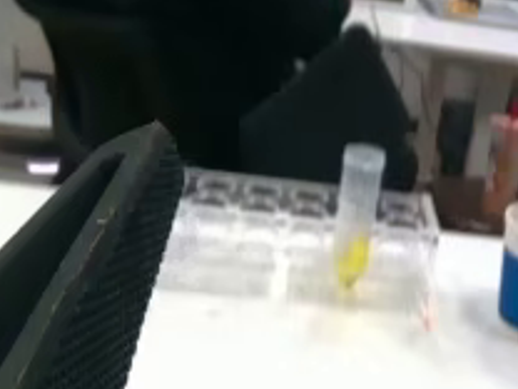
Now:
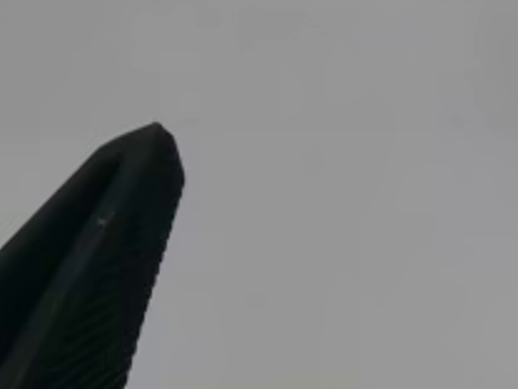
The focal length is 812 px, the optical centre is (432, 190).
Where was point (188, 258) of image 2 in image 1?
out of view
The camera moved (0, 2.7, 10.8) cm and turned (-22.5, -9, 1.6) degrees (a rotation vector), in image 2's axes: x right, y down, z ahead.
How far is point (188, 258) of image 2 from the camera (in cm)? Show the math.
Same point in image 1: out of view, so can't triangulate
Depth ≈ 28.5 cm
